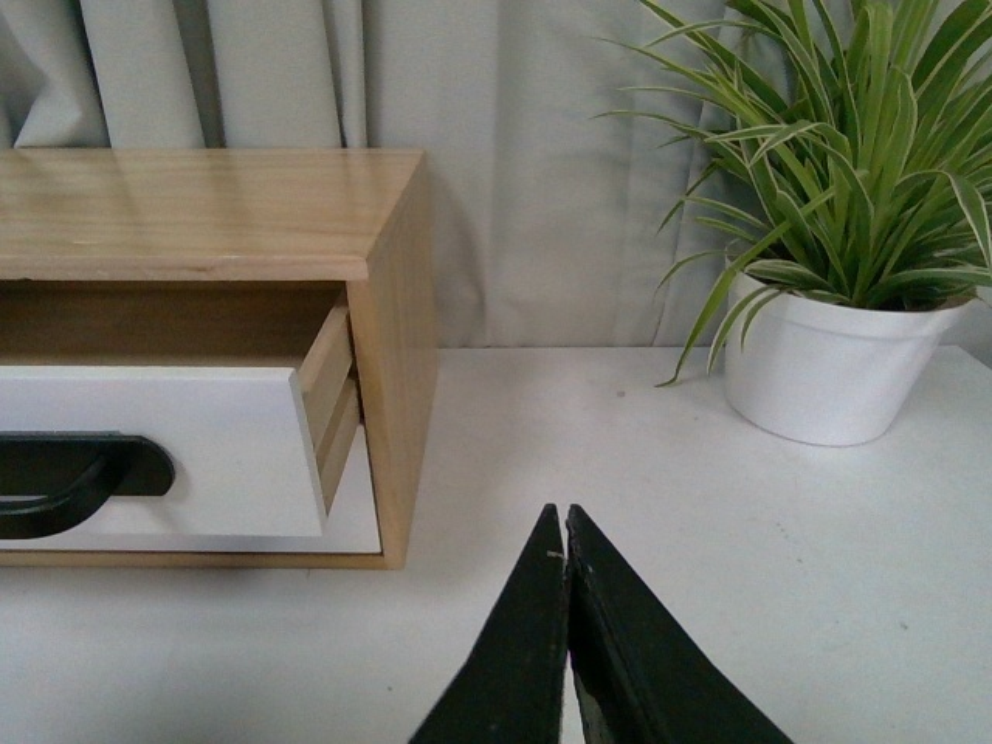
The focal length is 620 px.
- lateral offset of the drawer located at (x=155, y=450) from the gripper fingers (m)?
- 0.136 m left
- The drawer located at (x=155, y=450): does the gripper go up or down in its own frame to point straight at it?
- down
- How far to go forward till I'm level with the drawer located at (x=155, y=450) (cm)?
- about 10.8 cm
